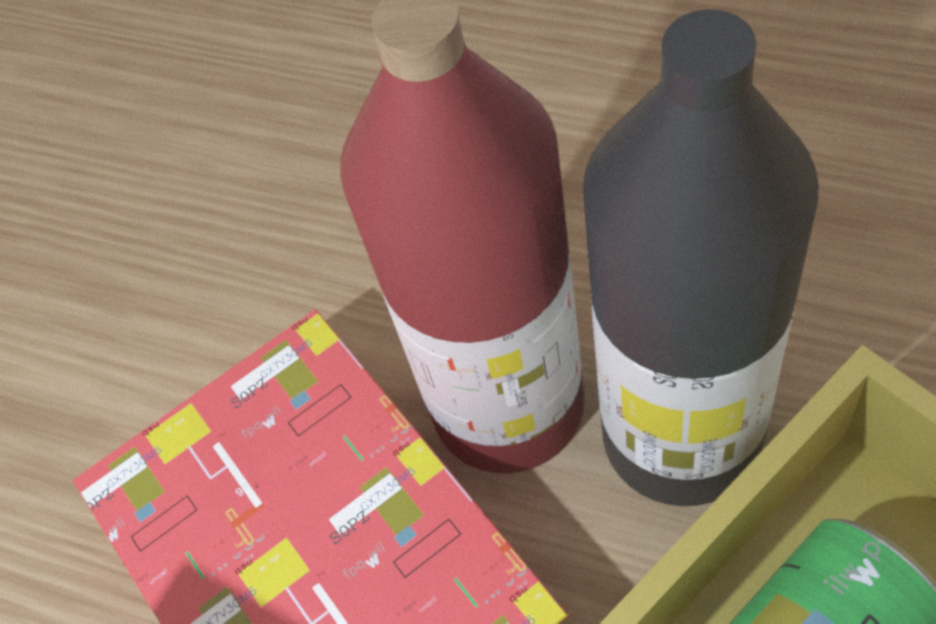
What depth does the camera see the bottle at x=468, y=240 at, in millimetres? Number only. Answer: 445
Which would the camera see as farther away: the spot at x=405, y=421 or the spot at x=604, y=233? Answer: spot at x=405, y=421
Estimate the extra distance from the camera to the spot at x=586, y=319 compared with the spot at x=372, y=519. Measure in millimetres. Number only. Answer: 107
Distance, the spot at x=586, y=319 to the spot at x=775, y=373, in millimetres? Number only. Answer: 176
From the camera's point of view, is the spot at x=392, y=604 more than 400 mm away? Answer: Yep.
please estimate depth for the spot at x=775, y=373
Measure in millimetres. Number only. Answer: 529
